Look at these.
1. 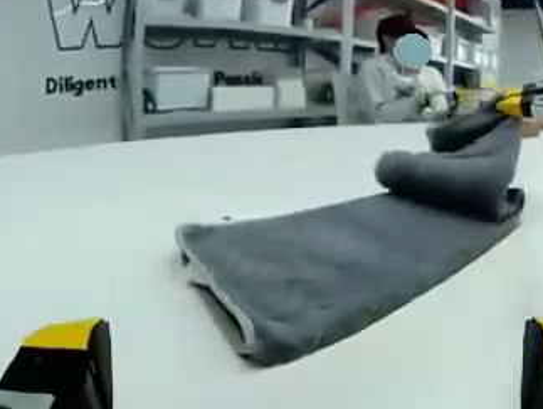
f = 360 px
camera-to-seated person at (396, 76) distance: 169.1 centimetres
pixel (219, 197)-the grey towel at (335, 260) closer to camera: The grey towel at (335, 260)
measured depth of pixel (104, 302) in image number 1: 23.1 centimetres
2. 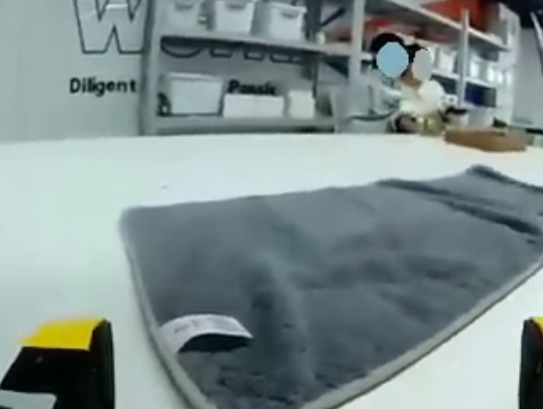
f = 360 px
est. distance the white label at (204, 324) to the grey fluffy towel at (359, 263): 16.0 centimetres
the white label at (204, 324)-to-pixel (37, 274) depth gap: 4.8 centimetres
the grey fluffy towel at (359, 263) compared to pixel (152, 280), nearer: Pixel (152, 280)
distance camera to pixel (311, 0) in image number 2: 288.7 centimetres
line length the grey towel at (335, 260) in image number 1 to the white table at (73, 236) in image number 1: 26.1 centimetres
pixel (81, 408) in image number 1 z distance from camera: 7.7 centimetres
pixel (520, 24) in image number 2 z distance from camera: 443.8 centimetres
